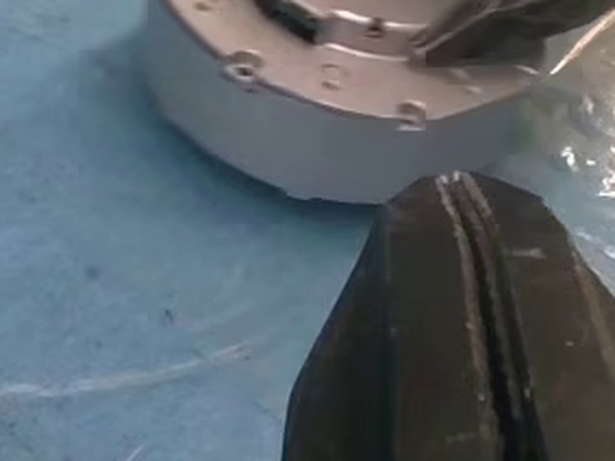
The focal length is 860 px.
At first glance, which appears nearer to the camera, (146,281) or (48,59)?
(146,281)

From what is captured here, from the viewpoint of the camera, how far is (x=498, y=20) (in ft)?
0.559

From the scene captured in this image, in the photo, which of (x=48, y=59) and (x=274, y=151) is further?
(x=48, y=59)

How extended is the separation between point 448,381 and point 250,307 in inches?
4.35

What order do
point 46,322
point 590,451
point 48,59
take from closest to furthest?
point 590,451
point 46,322
point 48,59

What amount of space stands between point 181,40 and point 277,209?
0.141 feet

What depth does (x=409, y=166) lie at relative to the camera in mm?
176

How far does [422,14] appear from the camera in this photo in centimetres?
17.7

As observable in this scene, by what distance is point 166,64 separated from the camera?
0.601 ft

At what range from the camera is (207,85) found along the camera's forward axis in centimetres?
17.5

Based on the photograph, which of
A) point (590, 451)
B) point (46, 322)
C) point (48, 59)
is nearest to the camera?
point (590, 451)

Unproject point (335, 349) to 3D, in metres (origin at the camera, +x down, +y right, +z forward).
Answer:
(0.010, 0.003, 0.072)

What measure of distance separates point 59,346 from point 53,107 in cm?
6.5

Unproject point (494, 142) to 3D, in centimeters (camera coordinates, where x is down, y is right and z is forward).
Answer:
(-1.9, 4.2, 18.6)

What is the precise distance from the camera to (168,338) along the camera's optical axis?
0.542 ft

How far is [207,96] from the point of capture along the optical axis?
17.7 cm

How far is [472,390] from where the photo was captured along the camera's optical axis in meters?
0.064

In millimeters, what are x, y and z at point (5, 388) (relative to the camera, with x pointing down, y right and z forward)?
(27, -51, 153)

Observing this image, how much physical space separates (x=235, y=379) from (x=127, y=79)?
0.087 m

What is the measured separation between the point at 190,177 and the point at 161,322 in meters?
0.039

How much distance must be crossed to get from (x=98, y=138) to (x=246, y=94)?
0.044m

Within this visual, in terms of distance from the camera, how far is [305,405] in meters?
0.069
